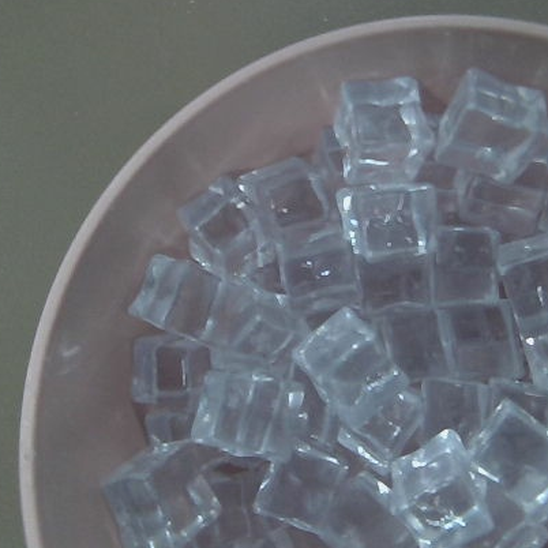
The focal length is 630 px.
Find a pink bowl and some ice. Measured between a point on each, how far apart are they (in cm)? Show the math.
Pink bowl: pixel (265, 113), depth ≈ 17.4 cm
Ice: pixel (495, 123), depth ≈ 17.4 cm
Difference in the image plane ≈ 6.3 cm
Depth difference = 17.4 − 17.4 = 0.0 cm
Distance = √(difference in the image plane² + depth difference²) = √(6.3² + 0.0²) = 6.3 cm
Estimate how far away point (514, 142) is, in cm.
17.6
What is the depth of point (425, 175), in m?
0.18
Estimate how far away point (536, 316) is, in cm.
18.7
